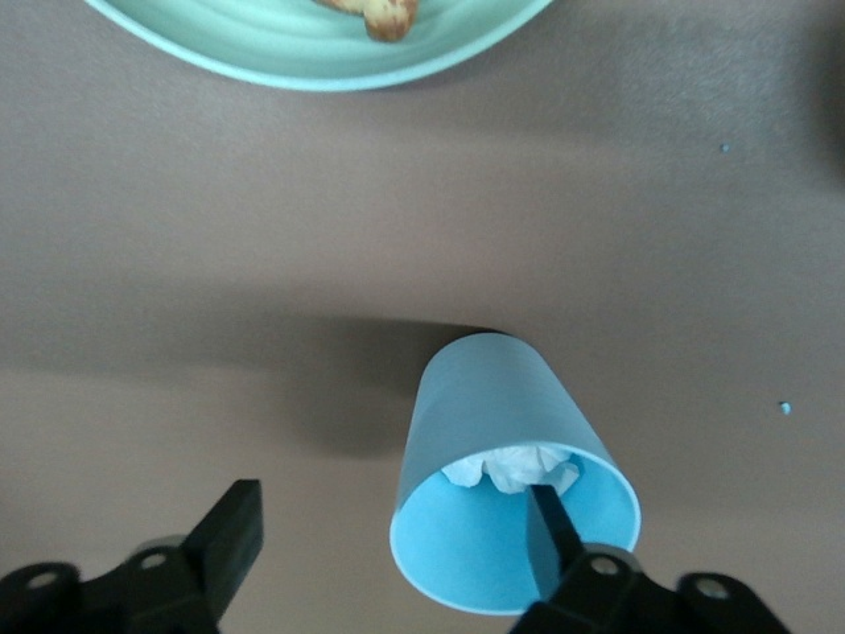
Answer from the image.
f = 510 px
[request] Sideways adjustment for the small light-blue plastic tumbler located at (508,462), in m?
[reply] The sideways correction needed to align the end effector with the small light-blue plastic tumbler located at (508,462) is 0.042 m right.
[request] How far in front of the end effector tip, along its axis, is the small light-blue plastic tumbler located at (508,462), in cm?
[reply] Only counting the approach direction, the small light-blue plastic tumbler located at (508,462) is forward of the fingertip plane by 3.2 cm.
